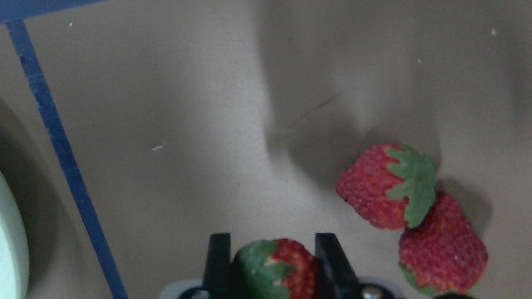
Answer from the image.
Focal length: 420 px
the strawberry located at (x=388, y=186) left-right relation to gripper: right
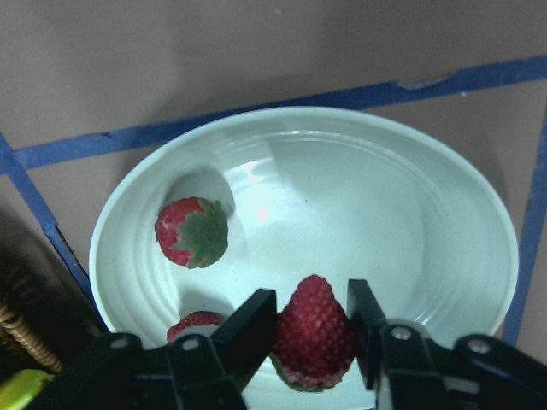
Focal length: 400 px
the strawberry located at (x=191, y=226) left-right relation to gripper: left
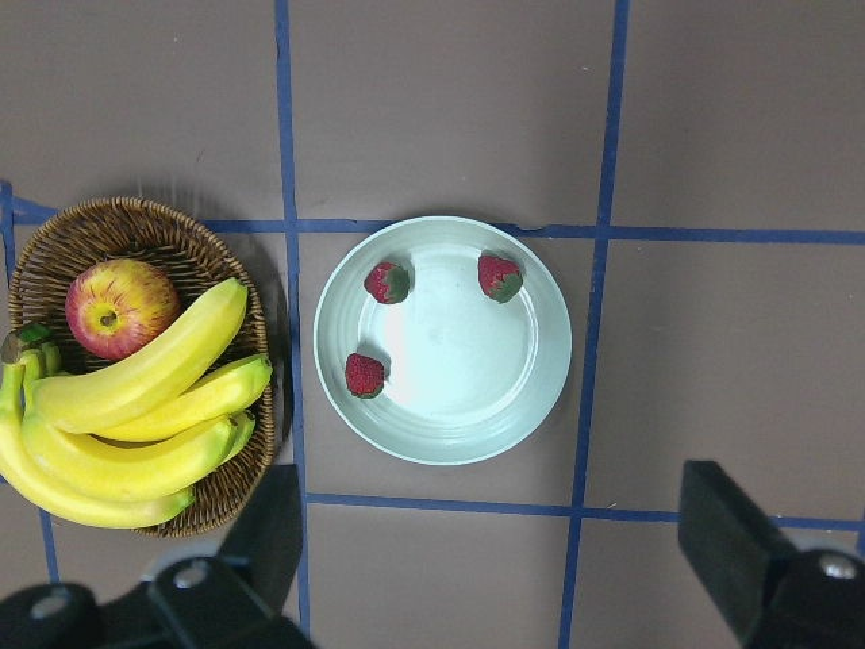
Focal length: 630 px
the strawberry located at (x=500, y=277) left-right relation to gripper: right
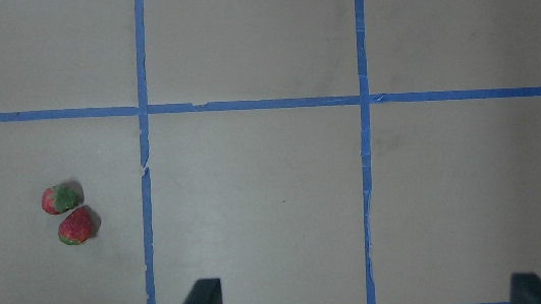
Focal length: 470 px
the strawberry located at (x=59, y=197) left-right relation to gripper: left
